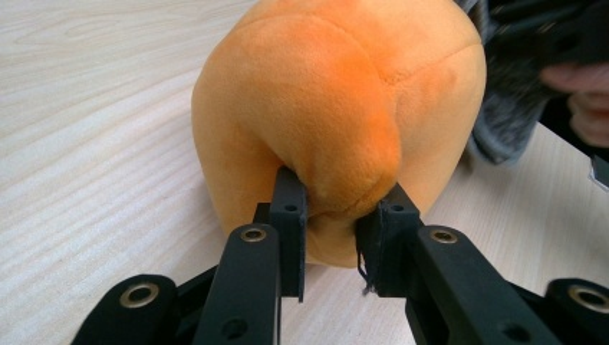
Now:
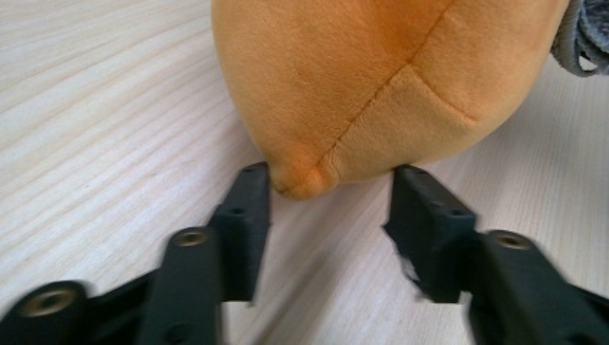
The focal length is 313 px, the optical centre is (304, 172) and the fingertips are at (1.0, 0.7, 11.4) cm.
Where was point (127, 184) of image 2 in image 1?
[143, 204]
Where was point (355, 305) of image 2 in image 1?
[323, 317]
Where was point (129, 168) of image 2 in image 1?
[146, 191]
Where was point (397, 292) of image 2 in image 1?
[358, 309]
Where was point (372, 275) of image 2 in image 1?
[340, 294]
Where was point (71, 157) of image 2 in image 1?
[98, 178]
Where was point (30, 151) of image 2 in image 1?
[65, 171]
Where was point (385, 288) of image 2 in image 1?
[349, 305]
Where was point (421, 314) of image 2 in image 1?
[377, 329]
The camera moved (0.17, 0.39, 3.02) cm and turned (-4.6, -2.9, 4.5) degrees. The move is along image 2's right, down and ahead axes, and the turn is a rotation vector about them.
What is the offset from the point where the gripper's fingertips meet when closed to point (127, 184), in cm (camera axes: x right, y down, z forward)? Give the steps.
Same point in image 1: (143, 204)
Lens distortion: small
With the camera's turn undone = (143, 204) rotated by (4.6, 2.9, -4.5) degrees = (165, 190)
Disparity in x = 165 − 127 = 38 px
Pixels from centre = 165 − 304 = -139 px
Depth = (focal length × move right − pixels from centre × move ahead) / disparity = (313 × 0.17 − (-139) × 3.02) / 38 = (53.21 − (-419.78)) / 38 = 472.99 / 38 = 12.4 cm
Right of the camera = (x − centre x) × depth / focal length = (127 − 304) × 12.4 / 313 = -7.0 cm
Down from the camera = (y − centre y) × depth / focal length = (184 − 172) × 12.4 / 313 = 0.5 cm
Offset = (right, down, depth) − fingertips = (-7.0, 0.5, 12.4) − (1.0, 0.7, 11.4) = (-8.0, -0.2, 1.0) cm
Would closing now pinch that exact spot? no
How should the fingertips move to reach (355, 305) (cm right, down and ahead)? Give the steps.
Same point in image 1: (323, 317)
Lens distortion: small
With the camera's turn undone = (323, 317) rotated by (4.6, 2.9, -4.5) degrees = (348, 286)
Disparity in y = 286 − 305 = -19 px
Pixels from centre = 286 − 172 = 114 px
Depth = (focal length × move down − pixels from centre × move ahead) / disparity = (313 × 0.39 − 114 × 3.02) / (-19) = (122.07 − 344.28) / (-19) = -222.21 / (-19) = 11.7 cm
Right of the camera = (x − centre x) × depth / focal length = (355 − 304) × 11.7 / 313 = 1.9 cm
Down from the camera = (y − centre y) × depth / focal length = (305 − 172) × 11.7 / 313 = 5.0 cm
Offset = (right, down, depth) − fingertips = (1.9, 5.0, 11.7) − (1.0, 0.7, 11.4) = (0.9, 4.3, 0.3) cm
Would closing now pinch that exact spot? no
